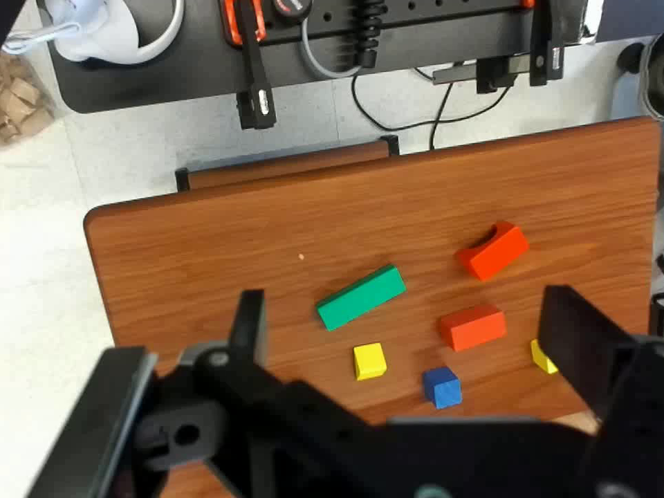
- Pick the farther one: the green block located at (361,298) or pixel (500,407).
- pixel (500,407)
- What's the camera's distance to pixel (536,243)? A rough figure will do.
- 57 centimeters from the camera.
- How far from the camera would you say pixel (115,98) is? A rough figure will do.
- About 44 centimeters.
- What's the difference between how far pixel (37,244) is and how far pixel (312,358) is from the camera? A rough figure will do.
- 61 centimeters more distance.
